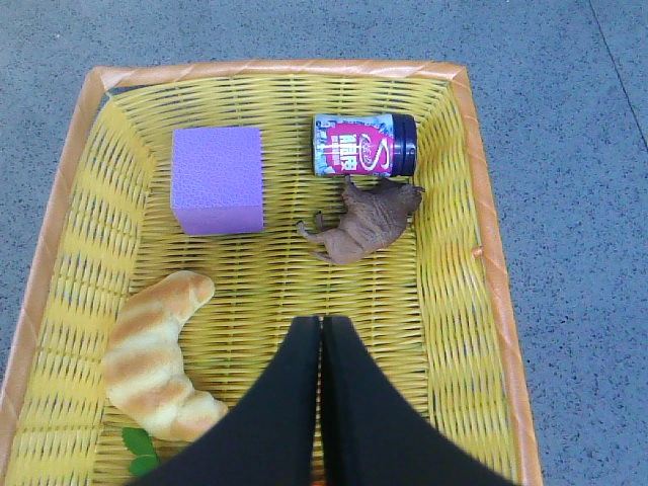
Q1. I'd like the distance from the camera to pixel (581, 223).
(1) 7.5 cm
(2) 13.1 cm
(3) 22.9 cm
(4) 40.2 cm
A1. 4

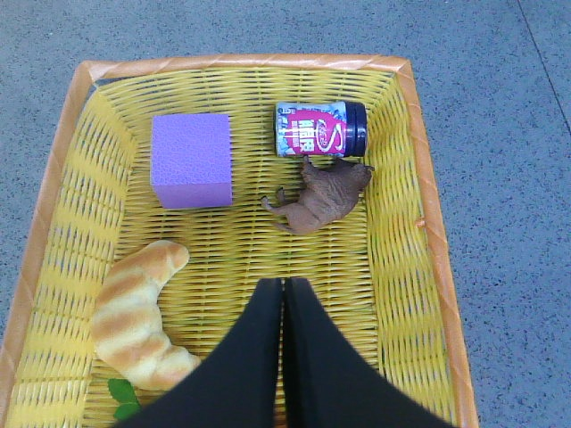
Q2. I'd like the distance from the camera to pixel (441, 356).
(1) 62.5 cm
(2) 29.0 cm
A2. 2

